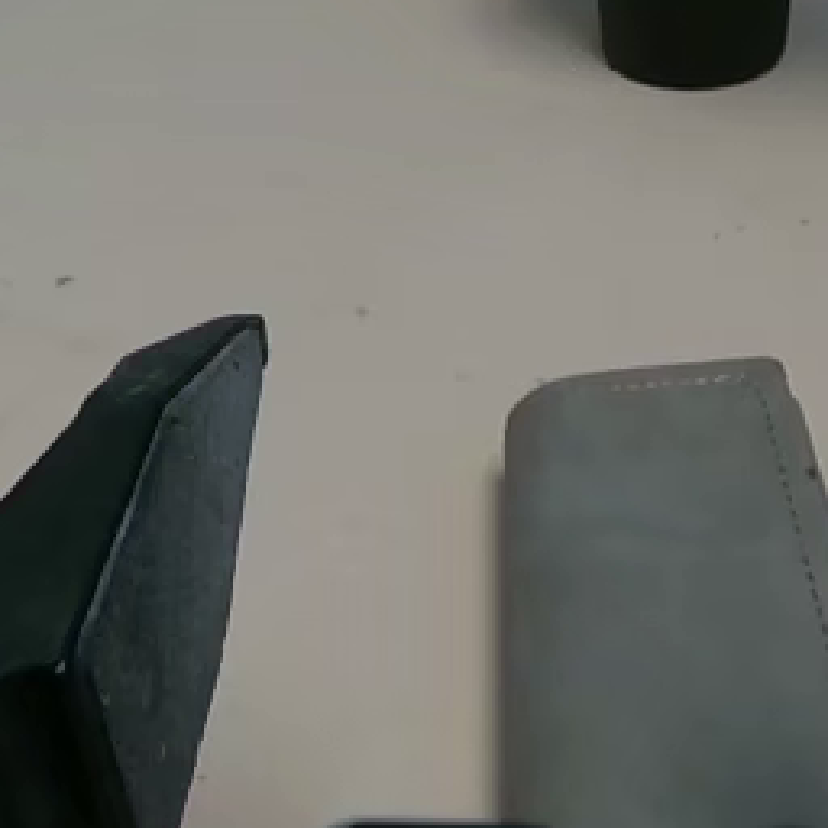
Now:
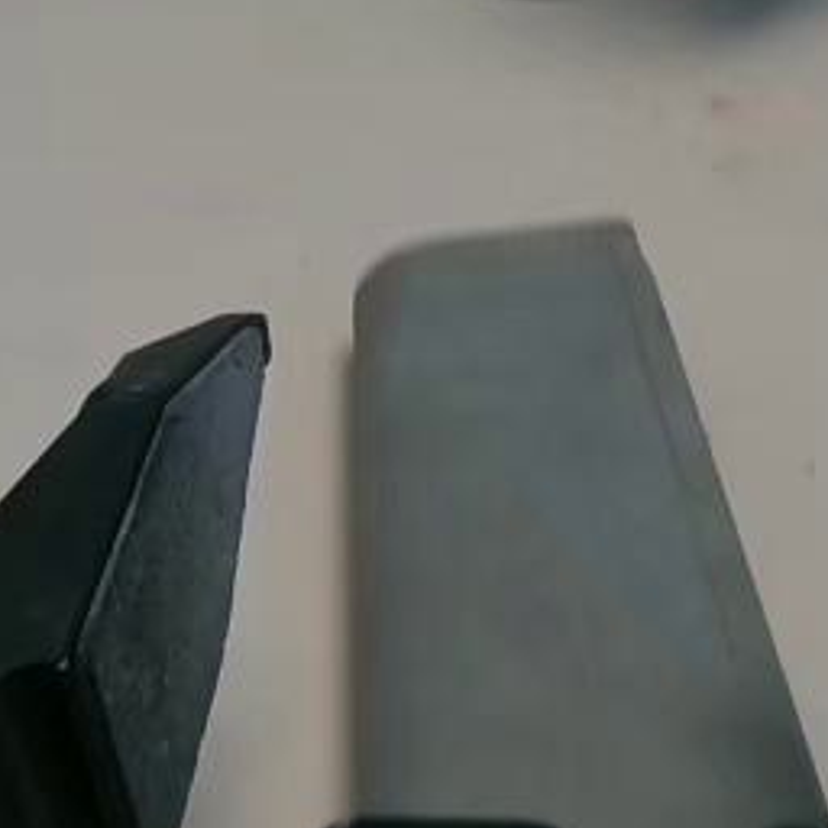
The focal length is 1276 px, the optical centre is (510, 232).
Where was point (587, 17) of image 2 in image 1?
[736, 117]
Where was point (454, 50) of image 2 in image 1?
[602, 150]
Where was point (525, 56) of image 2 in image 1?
[673, 159]
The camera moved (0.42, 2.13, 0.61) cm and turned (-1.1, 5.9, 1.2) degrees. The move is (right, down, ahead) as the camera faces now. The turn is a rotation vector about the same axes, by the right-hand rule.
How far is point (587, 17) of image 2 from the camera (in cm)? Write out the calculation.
Match in image 1: (736, 117)
Lens distortion: small
Without the rotation = (736, 117) rotated by (1.1, -5.9, -1.2) degrees = (600, 91)
Parallax in y = 91 - 17 = 74 px
Pixels from centre = 91 - 232 = -141 px
Depth = (focal length * move down - pixels from centre * move ahead) / parallax = (1276 * 2.13 - (-141) * 0.61) / 74 = (2717.88 - (-86.01)) / 74 = 2803.89 / 74 = 37.9 cm
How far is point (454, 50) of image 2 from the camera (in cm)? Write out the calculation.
Match in image 1: (602, 150)
Lens distortion: small
Without the rotation = (602, 150) rotated by (1.1, -5.9, -1.2) degrees = (468, 125)
Parallax in y = 125 - 50 = 75 px
Pixels from centre = 125 - 232 = -107 px
Depth = (focal length * move down - pixels from centre * move ahead) / parallax = (1276 * 2.13 - (-107) * 0.61) / 75 = (2717.88 - (-65.27)) / 75 = 2783.15 / 75 = 37.1 cm
